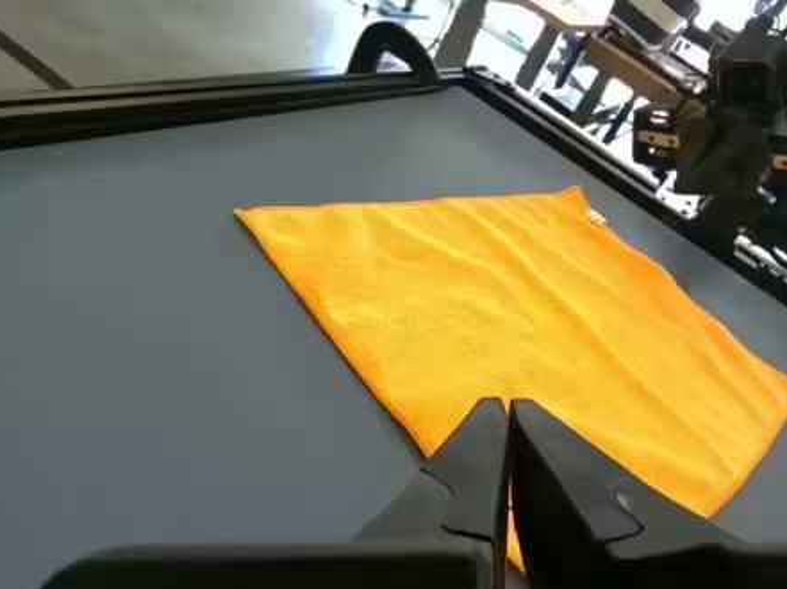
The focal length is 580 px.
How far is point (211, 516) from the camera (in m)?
0.198
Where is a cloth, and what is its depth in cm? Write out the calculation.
Pixel: (480, 297)
Edges: (365, 203), (716, 509)
Size in pixels = √((716 − 365)² + (509 − 203)²) = 466 px
Actual size ≈ 29.8 cm
Distance from the camera = focal length × actual size ÷ size in pixels = 580 × 29.8 ÷ 466 = 37.1 cm
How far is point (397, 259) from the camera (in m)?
0.374
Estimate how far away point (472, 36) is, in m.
2.054
